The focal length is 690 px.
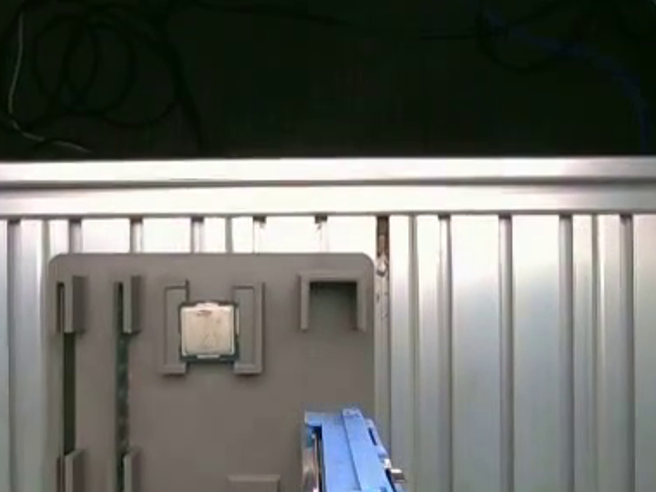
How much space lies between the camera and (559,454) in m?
0.440

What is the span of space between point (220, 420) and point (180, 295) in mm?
83

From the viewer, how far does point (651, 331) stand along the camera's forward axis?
0.449 metres

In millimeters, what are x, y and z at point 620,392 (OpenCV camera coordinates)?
(191, 96, 445)

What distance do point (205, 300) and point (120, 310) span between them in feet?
0.169

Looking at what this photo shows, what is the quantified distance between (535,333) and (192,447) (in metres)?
0.233

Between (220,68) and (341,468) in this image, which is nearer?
(341,468)

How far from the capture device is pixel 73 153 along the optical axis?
129.2 cm

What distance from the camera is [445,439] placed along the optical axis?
0.439 m

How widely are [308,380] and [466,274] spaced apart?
12.3 cm

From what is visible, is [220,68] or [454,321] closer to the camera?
[454,321]

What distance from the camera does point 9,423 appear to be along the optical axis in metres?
0.429

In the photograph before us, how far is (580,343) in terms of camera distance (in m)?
0.447

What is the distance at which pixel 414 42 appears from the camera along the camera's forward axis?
1.323 m

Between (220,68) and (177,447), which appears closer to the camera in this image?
(177,447)

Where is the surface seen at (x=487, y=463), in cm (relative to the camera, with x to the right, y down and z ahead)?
(10.3, 14.1, 43.8)

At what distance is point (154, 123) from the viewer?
1299 mm
